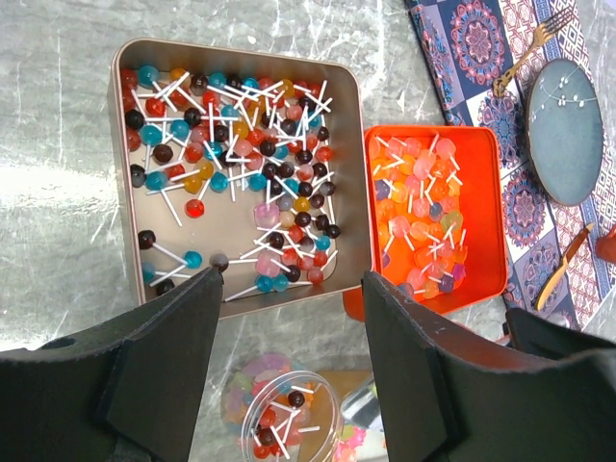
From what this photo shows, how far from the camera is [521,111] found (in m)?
0.524

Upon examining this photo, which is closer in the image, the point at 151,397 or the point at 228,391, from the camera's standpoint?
the point at 151,397

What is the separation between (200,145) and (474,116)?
353mm

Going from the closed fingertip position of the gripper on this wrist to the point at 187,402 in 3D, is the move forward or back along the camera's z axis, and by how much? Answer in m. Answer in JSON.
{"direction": "back", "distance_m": 0.039}

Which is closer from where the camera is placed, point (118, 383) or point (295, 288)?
point (118, 383)

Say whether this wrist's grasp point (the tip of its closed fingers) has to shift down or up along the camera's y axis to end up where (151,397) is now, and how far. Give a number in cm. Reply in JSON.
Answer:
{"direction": "down", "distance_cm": 2.0}

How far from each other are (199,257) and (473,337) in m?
0.242

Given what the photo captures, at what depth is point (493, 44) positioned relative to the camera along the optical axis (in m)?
0.489

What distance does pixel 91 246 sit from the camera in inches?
10.41

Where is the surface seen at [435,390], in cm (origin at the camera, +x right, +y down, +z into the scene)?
(2.3, 2.8, 6.7)

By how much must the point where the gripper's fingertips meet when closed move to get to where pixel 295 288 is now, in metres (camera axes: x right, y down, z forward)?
(-0.004, 0.031, 0.186)

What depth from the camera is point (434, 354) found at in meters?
0.070

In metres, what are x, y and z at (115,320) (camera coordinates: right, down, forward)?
(-0.047, 0.021, 0.092)

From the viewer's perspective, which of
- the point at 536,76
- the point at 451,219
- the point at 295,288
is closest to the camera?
the point at 295,288

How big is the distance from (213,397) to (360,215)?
19.6 centimetres

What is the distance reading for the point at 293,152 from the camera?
1.093 ft

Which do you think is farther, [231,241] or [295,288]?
[295,288]

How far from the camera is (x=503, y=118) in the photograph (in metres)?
0.503

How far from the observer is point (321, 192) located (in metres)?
0.349

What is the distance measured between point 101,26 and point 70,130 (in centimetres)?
7.9

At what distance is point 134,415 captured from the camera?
0.077 meters

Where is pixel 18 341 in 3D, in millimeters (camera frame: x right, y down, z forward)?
(-189, 71, 244)

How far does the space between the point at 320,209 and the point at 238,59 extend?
0.145 m

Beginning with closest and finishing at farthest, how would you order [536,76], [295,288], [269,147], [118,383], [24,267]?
[118,383] → [24,267] → [269,147] → [295,288] → [536,76]

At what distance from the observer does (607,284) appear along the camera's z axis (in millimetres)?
667

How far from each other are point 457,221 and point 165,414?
1.322 feet

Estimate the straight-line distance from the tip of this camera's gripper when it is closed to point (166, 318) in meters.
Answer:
0.063
